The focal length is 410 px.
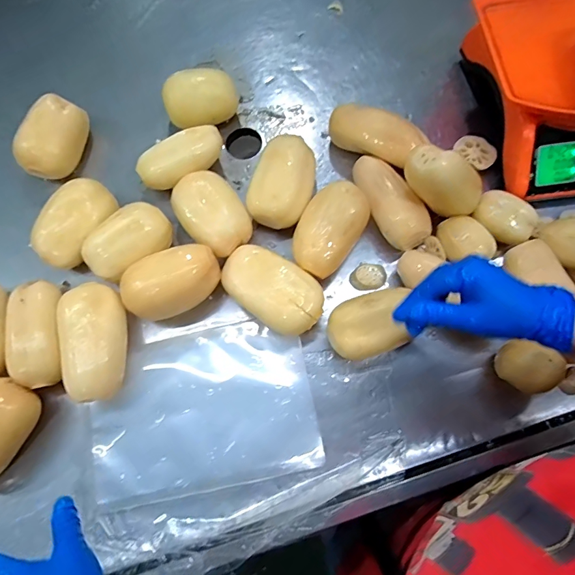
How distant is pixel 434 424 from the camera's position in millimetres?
525

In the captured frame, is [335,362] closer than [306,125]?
Yes

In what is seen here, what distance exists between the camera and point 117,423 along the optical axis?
1.750 ft

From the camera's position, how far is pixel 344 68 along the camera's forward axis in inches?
27.15

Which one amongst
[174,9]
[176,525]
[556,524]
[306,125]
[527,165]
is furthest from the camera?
[174,9]

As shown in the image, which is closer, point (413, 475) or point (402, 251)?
point (413, 475)

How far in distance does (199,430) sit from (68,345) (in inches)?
7.64

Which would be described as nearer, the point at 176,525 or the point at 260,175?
the point at 176,525

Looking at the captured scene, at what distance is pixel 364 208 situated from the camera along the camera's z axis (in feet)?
1.808

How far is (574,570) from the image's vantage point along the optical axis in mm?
213

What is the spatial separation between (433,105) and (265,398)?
520 mm

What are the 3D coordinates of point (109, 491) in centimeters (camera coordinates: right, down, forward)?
(-21.9, 25.2, 50.6)

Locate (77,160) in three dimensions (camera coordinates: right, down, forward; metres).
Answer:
(-0.326, -0.198, 0.638)

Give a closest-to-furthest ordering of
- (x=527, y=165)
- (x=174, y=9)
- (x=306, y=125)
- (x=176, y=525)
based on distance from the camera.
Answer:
(x=176, y=525) < (x=527, y=165) < (x=306, y=125) < (x=174, y=9)

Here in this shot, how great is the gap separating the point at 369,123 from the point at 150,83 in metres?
0.392

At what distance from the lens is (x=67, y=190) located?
0.567 m

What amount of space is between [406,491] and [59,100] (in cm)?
71.9

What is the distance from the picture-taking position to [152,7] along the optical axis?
2.473ft

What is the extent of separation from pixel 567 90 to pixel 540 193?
13.3 centimetres

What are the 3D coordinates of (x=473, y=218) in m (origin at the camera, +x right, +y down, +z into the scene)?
(0.253, -0.093, 0.558)

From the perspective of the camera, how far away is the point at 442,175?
48.8 cm

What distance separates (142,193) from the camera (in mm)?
632

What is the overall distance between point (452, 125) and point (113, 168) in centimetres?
53.9
